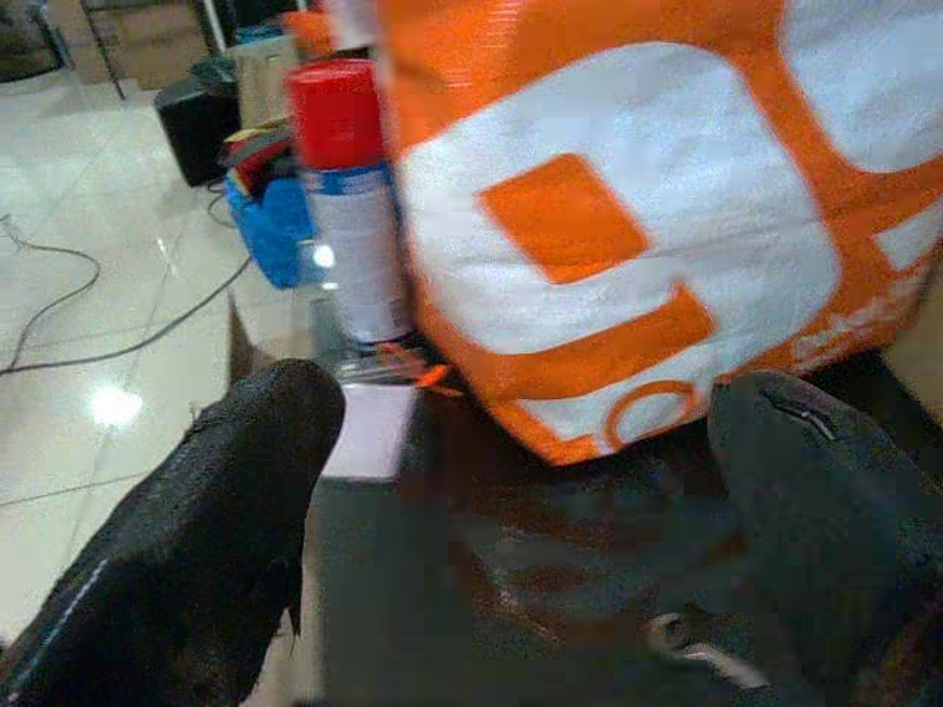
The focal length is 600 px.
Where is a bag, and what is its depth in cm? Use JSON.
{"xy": [663, 198], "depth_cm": 26.4}
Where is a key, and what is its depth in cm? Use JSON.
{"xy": [669, 639], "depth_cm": 27.5}
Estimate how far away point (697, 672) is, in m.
0.262
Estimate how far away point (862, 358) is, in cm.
39.7
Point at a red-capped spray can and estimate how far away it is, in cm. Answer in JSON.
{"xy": [332, 95], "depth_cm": 34.1}
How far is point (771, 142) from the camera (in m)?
0.257
